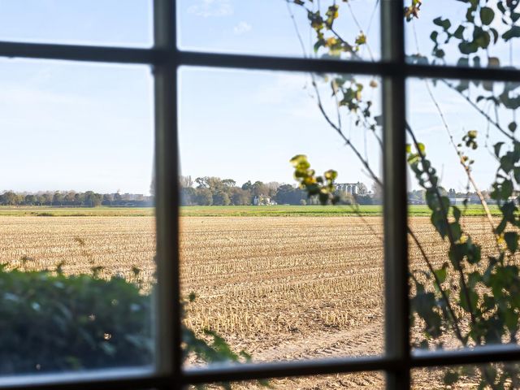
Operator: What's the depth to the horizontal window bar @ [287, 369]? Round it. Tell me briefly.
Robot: The horizontal window bar @ [287, 369] has a depth from the camera of 119 centimeters.
